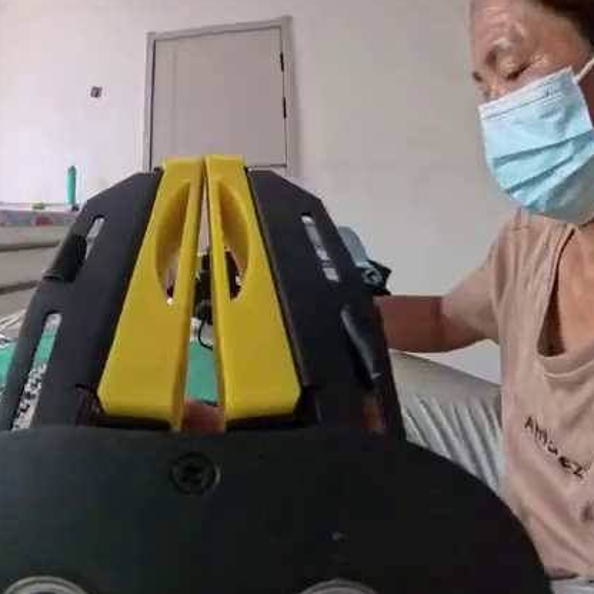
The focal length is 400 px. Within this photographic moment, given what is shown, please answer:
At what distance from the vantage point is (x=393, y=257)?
2.593 m

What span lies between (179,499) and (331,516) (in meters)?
0.021

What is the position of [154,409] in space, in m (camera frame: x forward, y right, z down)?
(0.068, -0.023, 0.020)

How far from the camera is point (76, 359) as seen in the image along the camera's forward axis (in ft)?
0.223

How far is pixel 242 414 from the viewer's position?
72mm

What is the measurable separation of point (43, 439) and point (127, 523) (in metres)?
0.018

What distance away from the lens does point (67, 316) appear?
0.072 meters

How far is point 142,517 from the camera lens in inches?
1.95

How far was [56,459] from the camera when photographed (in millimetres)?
51

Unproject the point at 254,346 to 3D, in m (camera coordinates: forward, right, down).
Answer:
(0.078, -0.008, 0.009)

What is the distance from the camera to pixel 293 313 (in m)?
0.084

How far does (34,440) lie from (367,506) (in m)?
0.048

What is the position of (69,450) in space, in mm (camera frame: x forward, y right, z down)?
(52, -31, 24)

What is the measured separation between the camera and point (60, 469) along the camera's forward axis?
50 millimetres

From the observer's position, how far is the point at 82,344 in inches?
2.74
